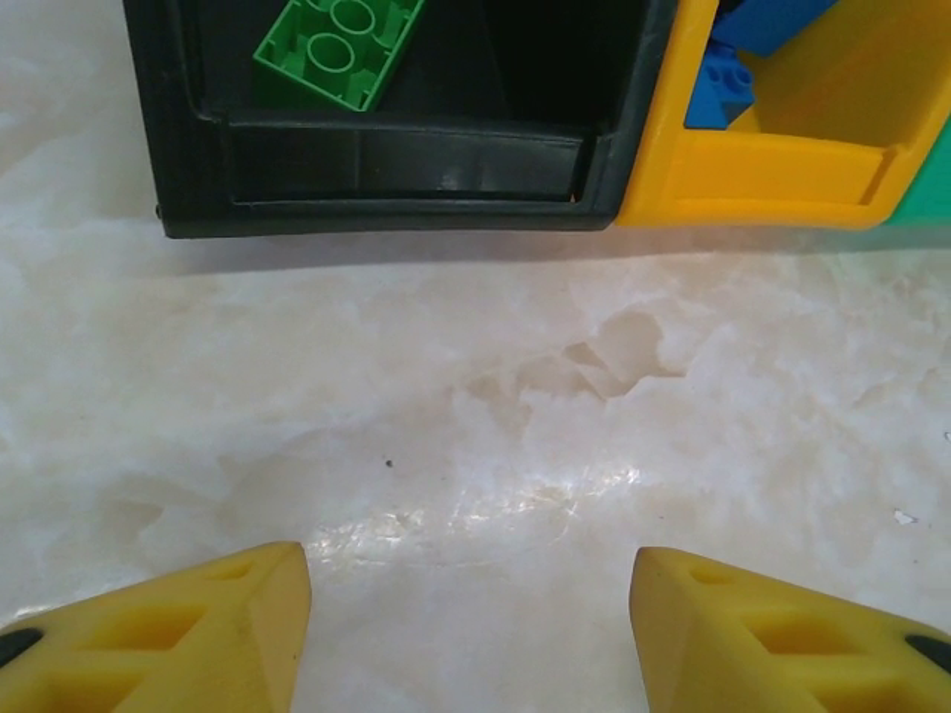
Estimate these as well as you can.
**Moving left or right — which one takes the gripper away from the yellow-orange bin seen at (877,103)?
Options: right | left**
left

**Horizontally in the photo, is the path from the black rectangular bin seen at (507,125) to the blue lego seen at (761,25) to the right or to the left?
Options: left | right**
right

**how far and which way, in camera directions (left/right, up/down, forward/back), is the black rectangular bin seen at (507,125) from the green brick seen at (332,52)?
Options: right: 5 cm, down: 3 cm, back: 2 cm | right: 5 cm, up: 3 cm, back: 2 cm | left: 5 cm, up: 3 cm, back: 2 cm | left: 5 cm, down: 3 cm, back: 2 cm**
right: 5 cm, down: 3 cm, back: 2 cm

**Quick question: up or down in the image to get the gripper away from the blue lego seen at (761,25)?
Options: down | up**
down

